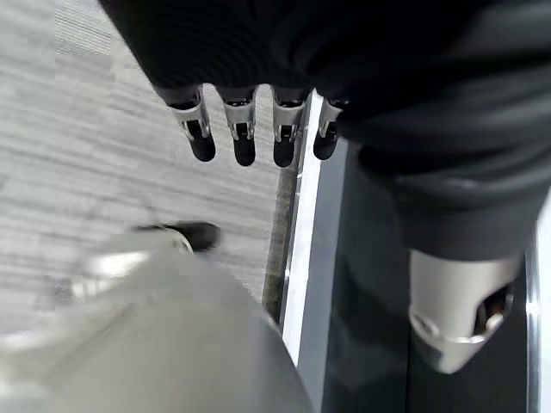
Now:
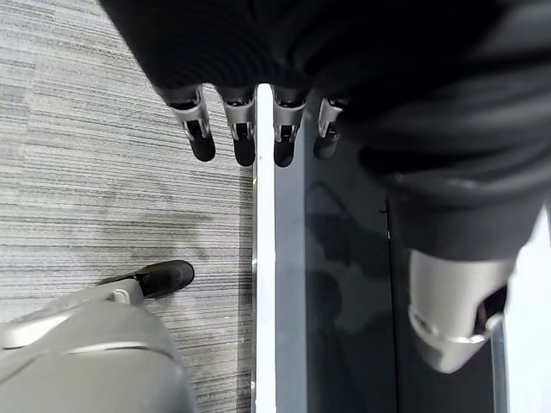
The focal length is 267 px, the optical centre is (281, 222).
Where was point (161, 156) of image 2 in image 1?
[220, 137]
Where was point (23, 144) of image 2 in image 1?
[107, 105]
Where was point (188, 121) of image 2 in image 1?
on the gripper
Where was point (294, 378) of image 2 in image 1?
[318, 353]
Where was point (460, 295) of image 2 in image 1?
on the gripper
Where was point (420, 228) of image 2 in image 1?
on the gripper
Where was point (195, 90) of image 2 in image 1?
on the gripper
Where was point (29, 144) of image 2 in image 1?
[112, 106]
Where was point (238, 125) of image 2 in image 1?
on the gripper
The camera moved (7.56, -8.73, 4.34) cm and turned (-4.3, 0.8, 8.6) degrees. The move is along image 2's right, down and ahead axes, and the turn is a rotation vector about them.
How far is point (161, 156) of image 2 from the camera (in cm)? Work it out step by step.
In image 1: (220, 137)
Lens distortion: small
Corrected for the turn = (220, 137) rotated by (4.3, -0.8, -8.6) degrees = (200, 125)
Parallax in x = 200 − 161 = 39 px
Pixels from centre = 200 − 281 = -81 px
Depth = (focal length × move right − pixels from centre × move ahead) / parallax = (267 × 7.56 − (-81) × 4.34) / 39 = (2018.52 − (-351.54)) / 39 = 2370.06 / 39 = 60.8 cm
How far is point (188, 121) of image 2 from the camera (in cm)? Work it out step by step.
In image 1: it moves with the camera, so can't triangulate
Depth by eye ≈ 13.6 cm
